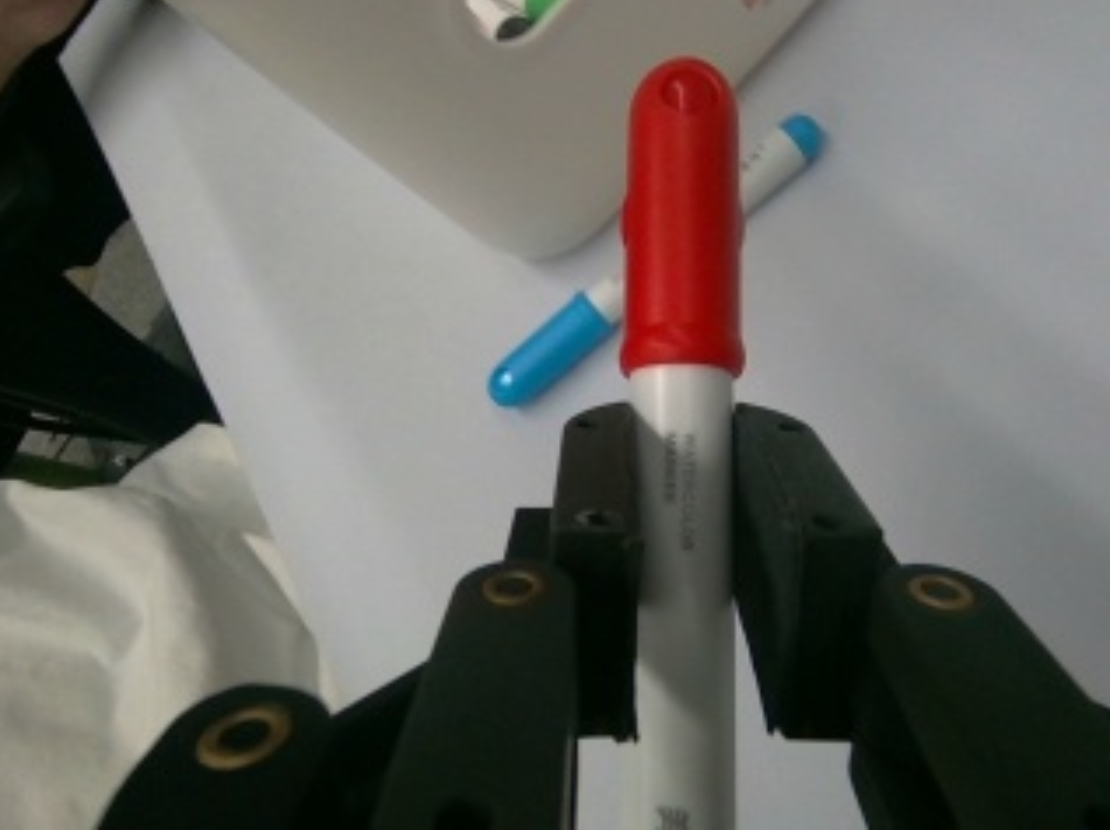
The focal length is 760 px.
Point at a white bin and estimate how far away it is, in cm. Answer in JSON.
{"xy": [442, 110], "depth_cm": 19.5}
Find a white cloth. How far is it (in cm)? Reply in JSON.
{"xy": [57, 621], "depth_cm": 36.2}
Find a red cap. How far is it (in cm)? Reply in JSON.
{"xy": [681, 215], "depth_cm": 10.4}
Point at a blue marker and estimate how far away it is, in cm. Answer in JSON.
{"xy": [565, 348], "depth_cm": 25.1}
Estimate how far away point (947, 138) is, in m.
0.227
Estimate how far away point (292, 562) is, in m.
0.296
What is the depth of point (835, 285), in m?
0.231
